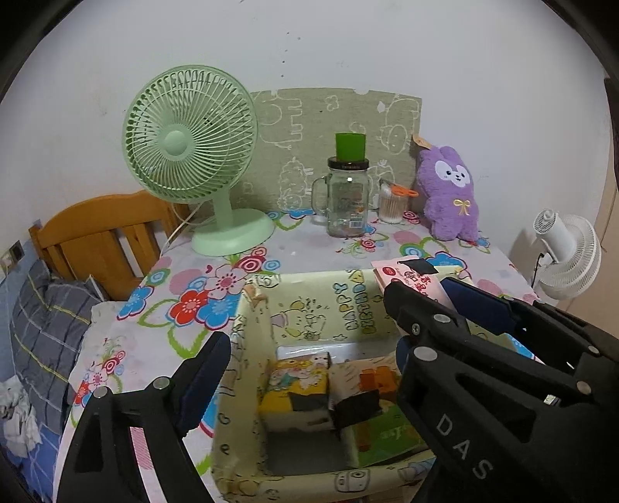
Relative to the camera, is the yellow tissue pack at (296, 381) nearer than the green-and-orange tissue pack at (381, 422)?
no
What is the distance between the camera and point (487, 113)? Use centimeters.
37.8 cm
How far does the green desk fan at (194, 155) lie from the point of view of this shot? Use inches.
10.4 in
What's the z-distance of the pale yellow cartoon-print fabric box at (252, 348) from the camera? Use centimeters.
16.1 cm
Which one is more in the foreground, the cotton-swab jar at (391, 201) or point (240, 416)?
point (240, 416)
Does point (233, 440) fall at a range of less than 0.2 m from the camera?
yes
